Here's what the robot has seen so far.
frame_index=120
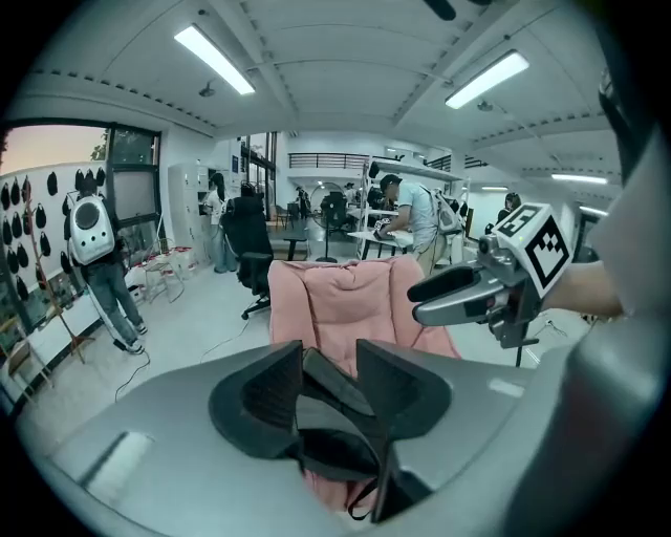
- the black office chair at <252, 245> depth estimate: 1.36 m
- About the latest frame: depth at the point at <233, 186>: 3.71 m
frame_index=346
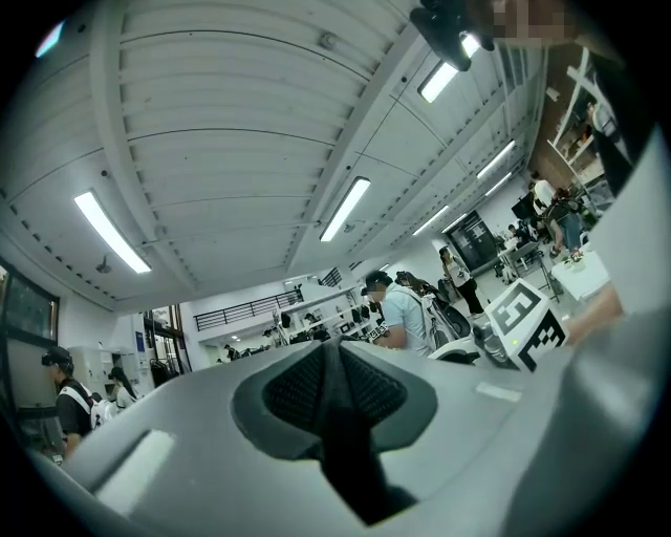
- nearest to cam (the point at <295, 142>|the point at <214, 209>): the point at <295, 142>
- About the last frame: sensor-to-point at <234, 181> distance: 1.39 m
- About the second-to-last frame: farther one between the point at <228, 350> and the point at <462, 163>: the point at <462, 163>
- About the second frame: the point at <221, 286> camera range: 2.87 m
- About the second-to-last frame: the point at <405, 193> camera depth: 1.14 m
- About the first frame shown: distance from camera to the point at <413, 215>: 1.18 m
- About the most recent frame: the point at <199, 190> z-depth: 1.24 m
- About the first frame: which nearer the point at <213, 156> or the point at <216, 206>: the point at <216, 206>
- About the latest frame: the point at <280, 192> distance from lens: 1.82 m
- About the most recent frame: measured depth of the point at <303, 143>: 1.37 m
